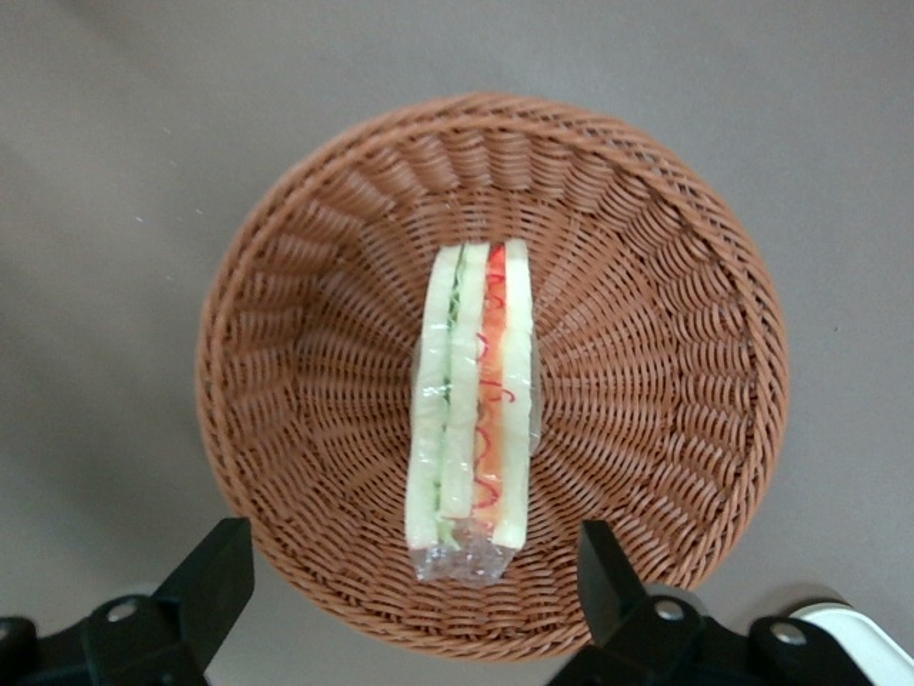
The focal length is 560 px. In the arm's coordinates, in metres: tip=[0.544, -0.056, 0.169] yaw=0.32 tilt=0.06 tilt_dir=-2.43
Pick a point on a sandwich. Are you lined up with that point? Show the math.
Sandwich: at (471, 403)
Where the gripper would land: (436, 457)
Gap right in the image ≈ 0.013 m
Gap up in the image ≈ 0.018 m
Image right, in the arm's axes = (cos(yaw), sin(yaw)) = (cos(0.32), sin(0.32)) = (0.949, 0.315)
Image up, in the arm's axes = (-sin(yaw), cos(yaw)) = (-0.315, 0.949)
Move = gap right × image right + gap up × image up = 0.013 × (0.949, 0.315) + 0.018 × (-0.315, 0.949) = (0.007, 0.021) m
Goal = tip + move = (0.544, -0.056) + (0.007, 0.021) = (0.551, -0.035) m
Distance to move = √(0.007² + 0.021²) = 0.022 m
Lined up (within 0.02 m)? 0.022 ≥ 0.02, so no
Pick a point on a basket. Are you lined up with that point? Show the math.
Basket: at (657, 300)
Where the gripper would land: (436, 457)
Gap right in the image ≈ 0.112 m
Gap up in the image ≈ 0.050 m
Image right, in the arm's axes = (cos(yaw), sin(yaw)) = (cos(0.32), sin(0.32)) = (0.949, 0.315)
Image up, in the arm's axes = (-sin(yaw), cos(yaw)) = (-0.315, 0.949)
Move = gap right × image right + gap up × image up = 0.112 × (0.949, 0.315) + 0.050 × (-0.315, 0.949) = (0.091, 0.083) m
Goal = tip + move = (0.544, -0.056) + (0.091, 0.083) = (0.635, 0.027) m
Distance to move = √(0.091² + 0.083²) = 0.123 m
Lined up (within 0.02 m)? 0.123 ≥ 0.02, so no
